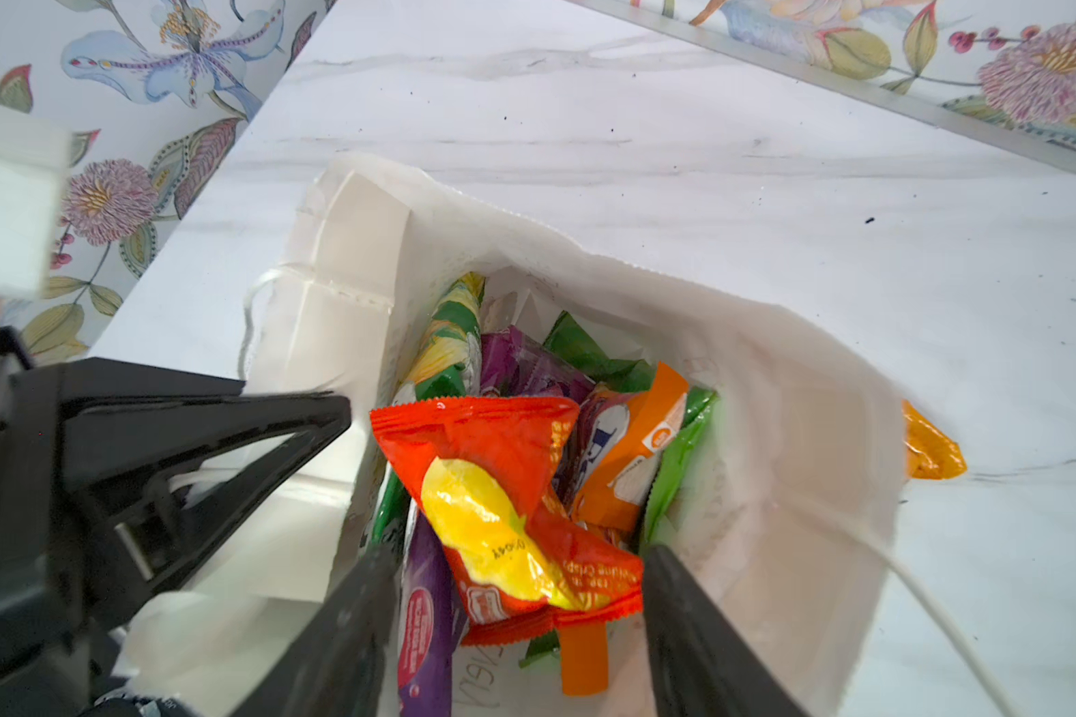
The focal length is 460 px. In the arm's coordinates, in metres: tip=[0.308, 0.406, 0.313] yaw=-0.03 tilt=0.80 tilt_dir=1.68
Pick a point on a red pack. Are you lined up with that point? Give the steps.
Red pack: at (500, 488)
Where the gripper would land if lowered vertically: (535, 532)
Error right in the image ≈ -0.011 m
Error up in the image ≈ 0.014 m
Image right, in the arm's axes = (cos(yaw), sin(yaw)) = (cos(-0.03), sin(-0.03)) = (1.000, -0.030)
Image up, in the arm's axes = (-sin(yaw), cos(yaw)) = (0.030, 1.000)
Move = error right × image right + error up × image up = -0.011 × (1.000, -0.030) + 0.014 × (0.030, 1.000) = (-0.011, 0.014) m
New position = tip + move = (0.308, 0.406) + (-0.011, 0.014) = (0.297, 0.420) m
Length of the move = √((-0.011)² + 0.014²) = 0.018 m
Lined up (within 0.02 m)? 0.018 < 0.02, so yes
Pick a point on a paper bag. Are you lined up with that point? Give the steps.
Paper bag: at (327, 256)
Where the gripper would land if lowered vertically: (535, 532)
Error right in the image ≈ -0.072 m
Error up in the image ≈ 0.089 m
Image right, in the arm's axes = (cos(yaw), sin(yaw)) = (cos(-0.03), sin(-0.03)) = (1.000, -0.030)
Image up, in the arm's axes = (-sin(yaw), cos(yaw)) = (0.030, 1.000)
Move = error right × image right + error up × image up = -0.072 × (1.000, -0.030) + 0.089 × (0.030, 1.000) = (-0.069, 0.091) m
New position = tip + move = (0.308, 0.406) + (-0.069, 0.091) = (0.239, 0.497) m
Length of the move = √((-0.069)² + 0.091²) = 0.114 m
Lined up (within 0.02 m)? 0.114 ≥ 0.02, so no
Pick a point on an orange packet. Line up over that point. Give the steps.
Orange packet: at (933, 454)
Where the gripper would land if lowered vertically: (535, 532)
Error right in the image ≈ 0.273 m
Error up in the image ≈ 0.029 m
Image right, in the arm's axes = (cos(yaw), sin(yaw)) = (cos(-0.03), sin(-0.03)) = (1.000, -0.030)
Image up, in the arm's axes = (-sin(yaw), cos(yaw)) = (0.030, 1.000)
Move = error right × image right + error up × image up = 0.273 × (1.000, -0.030) + 0.029 × (0.030, 1.000) = (0.274, 0.021) m
New position = tip + move = (0.308, 0.406) + (0.274, 0.021) = (0.582, 0.427) m
Length of the move = √(0.274² + 0.021²) = 0.275 m
Lined up to begin with (within 0.02 m)? 0.275 ≥ 0.02, so no
